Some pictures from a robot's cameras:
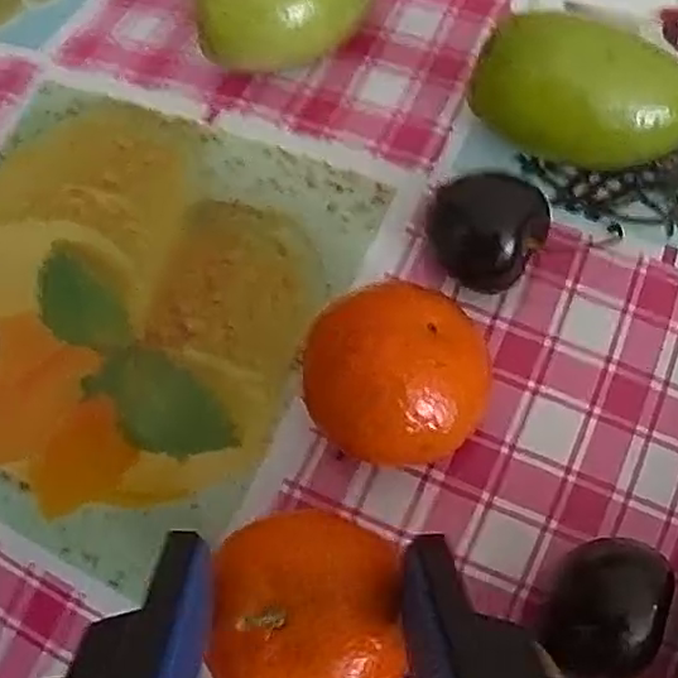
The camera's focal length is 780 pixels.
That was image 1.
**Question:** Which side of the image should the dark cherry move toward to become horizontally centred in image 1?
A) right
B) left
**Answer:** B

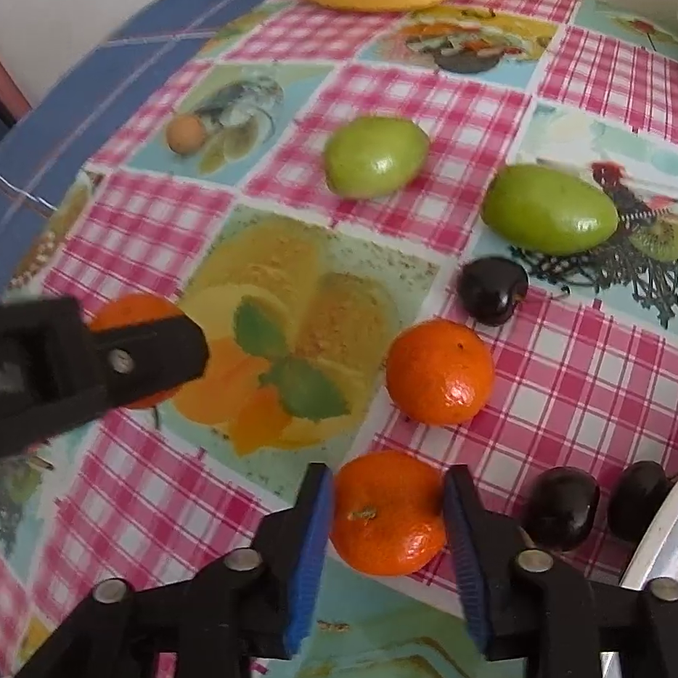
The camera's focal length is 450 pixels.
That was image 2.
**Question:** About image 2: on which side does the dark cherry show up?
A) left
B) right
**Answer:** B

